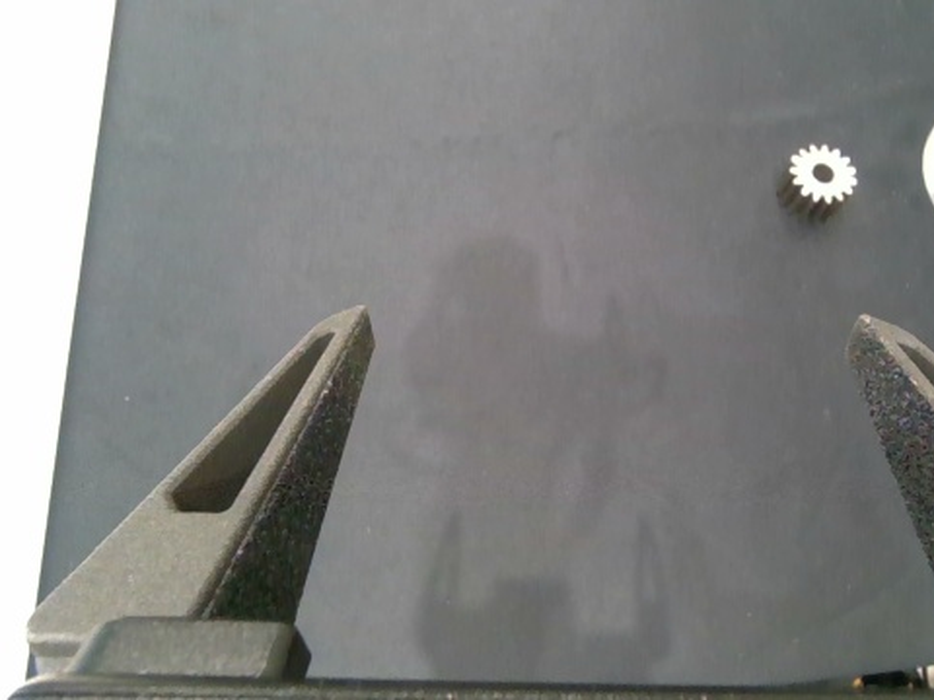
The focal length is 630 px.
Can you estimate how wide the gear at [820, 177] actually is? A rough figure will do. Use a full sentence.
The true width of the gear at [820, 177] is 4 centimetres.
